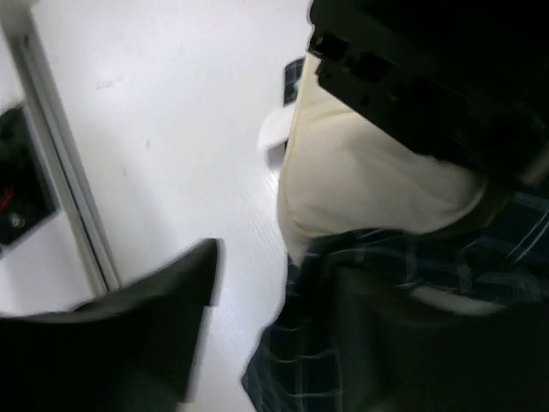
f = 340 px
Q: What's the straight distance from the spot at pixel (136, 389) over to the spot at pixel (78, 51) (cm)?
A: I get 51.7 cm.
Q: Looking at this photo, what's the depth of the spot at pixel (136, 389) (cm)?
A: The camera is 7.5 cm from the spot at pixel (136, 389).
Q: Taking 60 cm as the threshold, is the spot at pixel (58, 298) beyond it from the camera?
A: no
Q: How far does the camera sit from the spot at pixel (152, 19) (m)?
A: 0.436 m, roughly.
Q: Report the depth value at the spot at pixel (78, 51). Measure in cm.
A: The camera is 45.7 cm from the spot at pixel (78, 51).
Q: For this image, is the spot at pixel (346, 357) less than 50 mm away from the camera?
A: no
